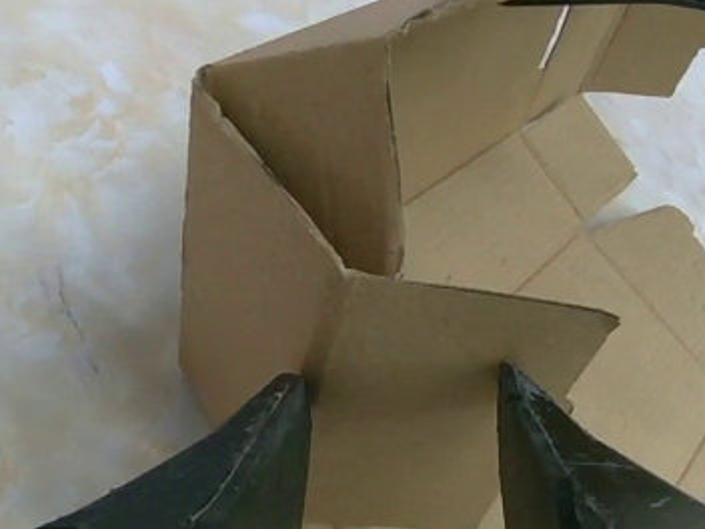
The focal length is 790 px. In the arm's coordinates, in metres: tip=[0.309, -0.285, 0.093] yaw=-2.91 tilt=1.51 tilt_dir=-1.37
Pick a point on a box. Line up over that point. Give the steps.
Box: pixel (373, 197)
Where the gripper would land: (399, 390)
Error right in the picture ~ -0.020 m
Error up in the picture ~ 0.017 m
Picture right, in the arm's axes = (cos(yaw), sin(yaw)) = (cos(-2.91), sin(-2.91)) = (-0.973, -0.230)
Picture up, in the arm's axes = (-sin(yaw), cos(yaw)) = (0.230, -0.973)
Move = error right * picture right + error up * picture up = -0.020 * (-0.973, -0.230) + 0.017 * (0.230, -0.973) = (0.023, -0.012) m
New position = tip + move = (0.309, -0.285) + (0.023, -0.012) = (0.332, -0.297) m
Distance to move = sqrt(0.023**2 + (-0.012)**2) = 0.026 m
Lined up to begin with (within 0.02 m)? 0.026 >= 0.02, so no
